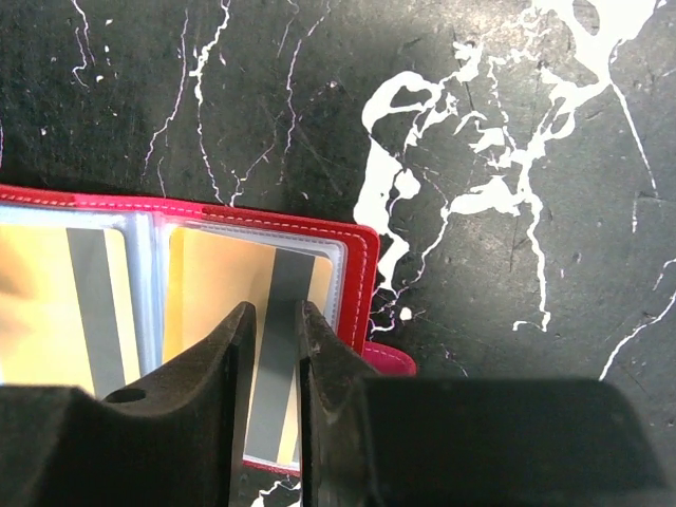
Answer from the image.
> Say whether pixel (406, 288) sits closer to the lens than pixel (54, 457) does.
No.
> Is pixel (448, 369) nearer the camera than pixel (549, 160) is?
No.
> Could you check which is nearer to the camera, pixel (546, 449) or pixel (648, 239)? Use a full sentence.
Checking pixel (546, 449) against pixel (648, 239), the one with less depth is pixel (546, 449).
> how far is it pixel (546, 449) to pixel (54, 457)
Use a full sentence.
distance from pixel (546, 449) to pixel (54, 457) is roughly 3.6 cm
